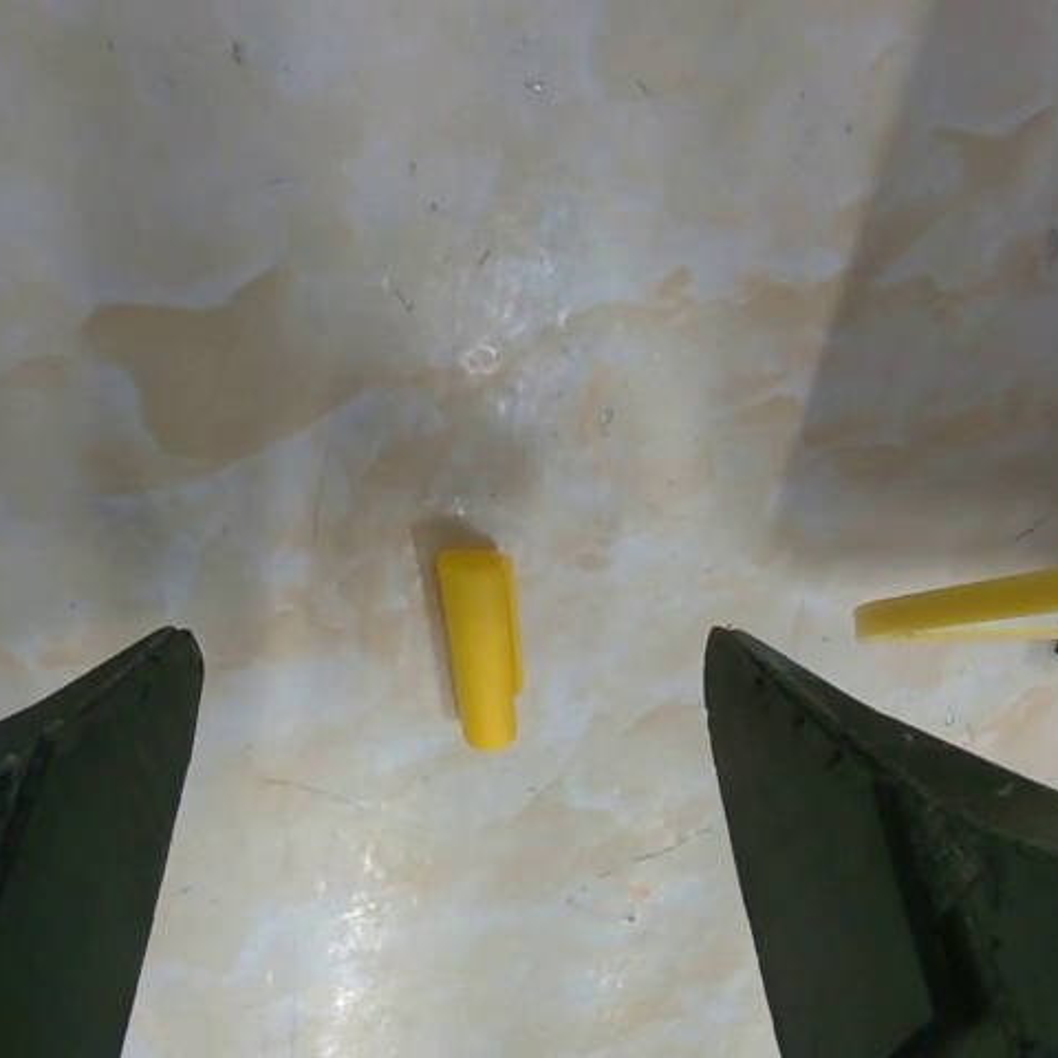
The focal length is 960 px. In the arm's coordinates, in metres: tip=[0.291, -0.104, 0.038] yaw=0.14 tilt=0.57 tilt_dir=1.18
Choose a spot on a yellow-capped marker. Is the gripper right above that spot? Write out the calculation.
Yellow-capped marker: at (477, 571)
Spot straight below the gripper: (402, 580)
Gap right in the picture ≈ 0.011 m
Gap up in the picture ≈ 0.004 m
Picture right, in the arm's axes = (cos(yaw), sin(yaw)) = (cos(0.14), sin(0.14)) = (0.990, 0.140)
Picture up, in the arm's axes = (-sin(yaw), cos(yaw)) = (-0.140, 0.990)
Move = gap right × picture right + gap up × picture up = 0.011 × (0.990, 0.140) + 0.004 × (-0.140, 0.990) = (0.010, 0.005) m
Goal = tip + move = (0.291, -0.104) + (0.010, 0.005) = (0.301, -0.099) m
Distance to move = √(0.010² + 0.005²) = 0.011 m
Lined up (within 0.02 m)? 0.011 < 0.02, so yes
